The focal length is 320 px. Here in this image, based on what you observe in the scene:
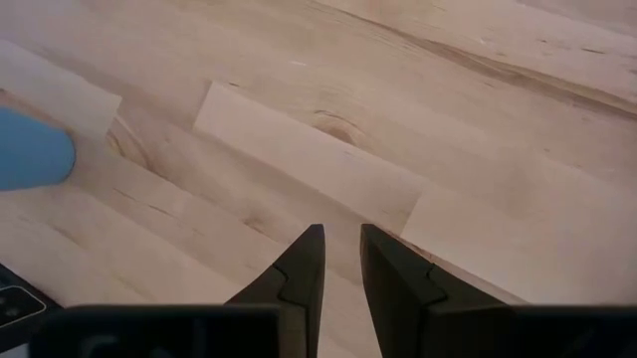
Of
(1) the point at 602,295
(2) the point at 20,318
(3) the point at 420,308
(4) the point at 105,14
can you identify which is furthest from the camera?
(4) the point at 105,14

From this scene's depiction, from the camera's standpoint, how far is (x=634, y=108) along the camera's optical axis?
20.4 centimetres

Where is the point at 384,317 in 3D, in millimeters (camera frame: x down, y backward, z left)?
(36, -85, -18)

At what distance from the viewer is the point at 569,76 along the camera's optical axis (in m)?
0.213

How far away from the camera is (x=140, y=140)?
285 mm

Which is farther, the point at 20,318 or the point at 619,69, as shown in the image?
the point at 20,318

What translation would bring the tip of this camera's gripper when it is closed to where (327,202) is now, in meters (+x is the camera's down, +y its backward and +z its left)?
(-0.002, -0.135, 0.002)

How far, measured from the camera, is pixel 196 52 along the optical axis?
10.94 inches

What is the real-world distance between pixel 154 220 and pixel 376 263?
243mm

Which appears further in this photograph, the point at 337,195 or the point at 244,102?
the point at 244,102

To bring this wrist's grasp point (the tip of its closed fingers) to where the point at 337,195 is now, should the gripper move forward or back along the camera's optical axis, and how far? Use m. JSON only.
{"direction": "forward", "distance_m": 0.133}

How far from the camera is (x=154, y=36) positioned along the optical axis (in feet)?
0.947

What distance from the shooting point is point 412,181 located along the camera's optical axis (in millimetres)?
231

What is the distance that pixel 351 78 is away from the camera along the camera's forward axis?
24.6 cm

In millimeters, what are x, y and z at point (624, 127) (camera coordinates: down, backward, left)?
(-34, -205, -197)

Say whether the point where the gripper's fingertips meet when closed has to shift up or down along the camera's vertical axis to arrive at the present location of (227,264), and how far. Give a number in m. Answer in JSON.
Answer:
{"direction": "down", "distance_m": 0.048}

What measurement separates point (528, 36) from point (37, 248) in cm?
45.0

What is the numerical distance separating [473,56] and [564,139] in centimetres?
8.3

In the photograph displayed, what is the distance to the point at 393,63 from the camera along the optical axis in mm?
240

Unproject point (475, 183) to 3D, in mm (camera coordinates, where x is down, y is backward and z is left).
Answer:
(2, -222, -110)

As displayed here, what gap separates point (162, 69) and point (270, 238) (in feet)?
0.585

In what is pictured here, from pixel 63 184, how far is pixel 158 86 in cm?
13.3

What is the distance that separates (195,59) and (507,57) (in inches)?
9.62

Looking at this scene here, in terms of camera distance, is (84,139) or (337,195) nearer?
(337,195)

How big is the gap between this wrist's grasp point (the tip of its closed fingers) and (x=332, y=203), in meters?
0.134

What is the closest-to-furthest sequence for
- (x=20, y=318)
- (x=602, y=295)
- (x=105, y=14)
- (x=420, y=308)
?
(x=420, y=308)
(x=602, y=295)
(x=20, y=318)
(x=105, y=14)

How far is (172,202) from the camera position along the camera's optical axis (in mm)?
273
